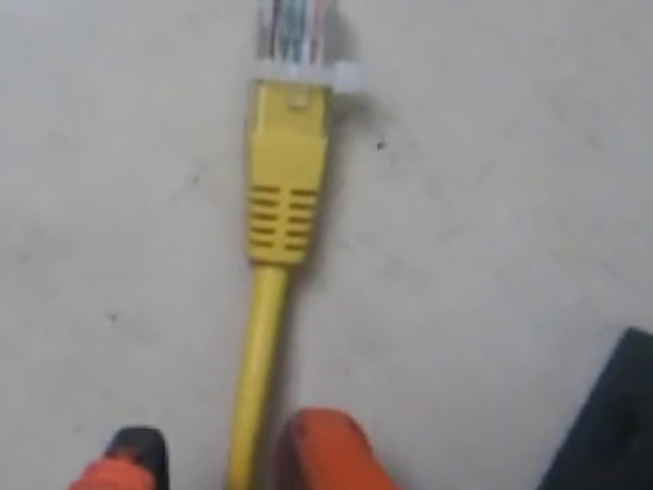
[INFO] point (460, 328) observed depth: 14.7 cm
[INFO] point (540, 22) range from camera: 14.6 cm
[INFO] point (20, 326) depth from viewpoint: 13.8 cm
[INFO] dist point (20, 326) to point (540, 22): 9.0 cm
